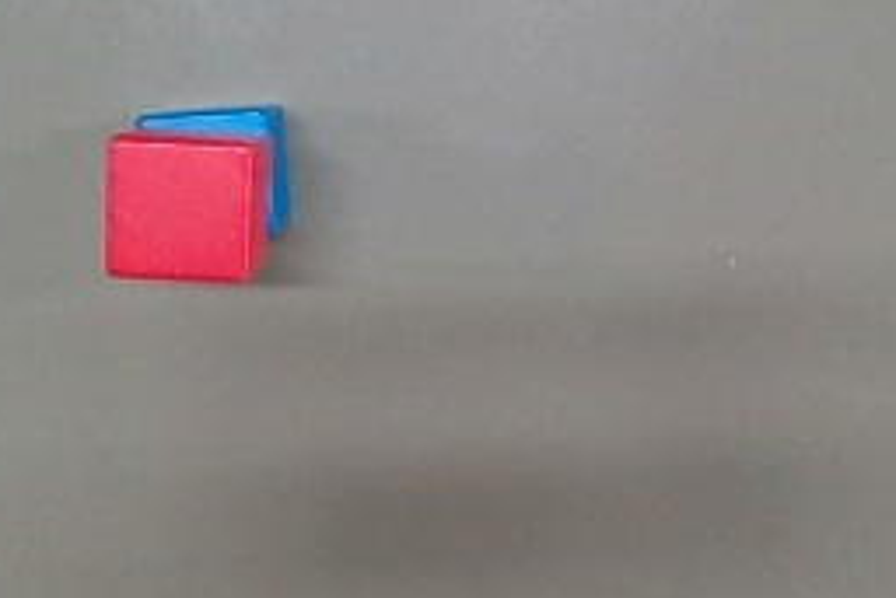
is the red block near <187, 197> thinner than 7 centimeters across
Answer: yes
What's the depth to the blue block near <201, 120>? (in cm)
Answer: 50.5 centimeters
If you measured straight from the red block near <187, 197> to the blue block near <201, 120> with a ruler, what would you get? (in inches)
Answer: 2.3 inches
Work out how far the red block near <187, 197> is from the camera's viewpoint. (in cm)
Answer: 45.6 centimeters
